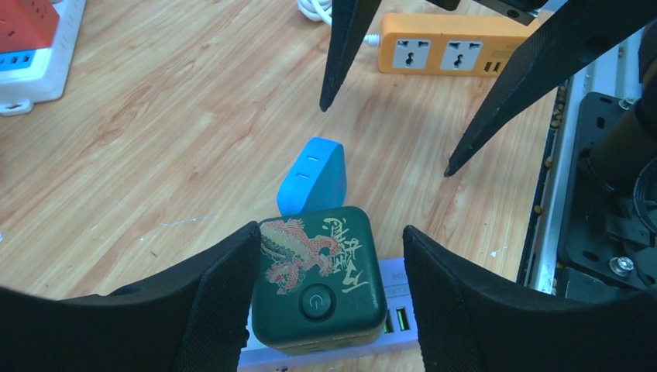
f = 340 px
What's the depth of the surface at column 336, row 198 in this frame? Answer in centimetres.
It's about 20.2 cm away.
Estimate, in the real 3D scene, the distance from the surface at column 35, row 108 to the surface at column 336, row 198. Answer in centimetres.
32.9 cm or so.
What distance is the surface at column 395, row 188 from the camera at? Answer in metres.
Approximately 0.275 m.
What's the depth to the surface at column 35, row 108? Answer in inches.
About 12.7 in from the camera.
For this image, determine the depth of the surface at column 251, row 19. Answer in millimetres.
Maybe 410 mm.
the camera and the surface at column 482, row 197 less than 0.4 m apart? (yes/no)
yes
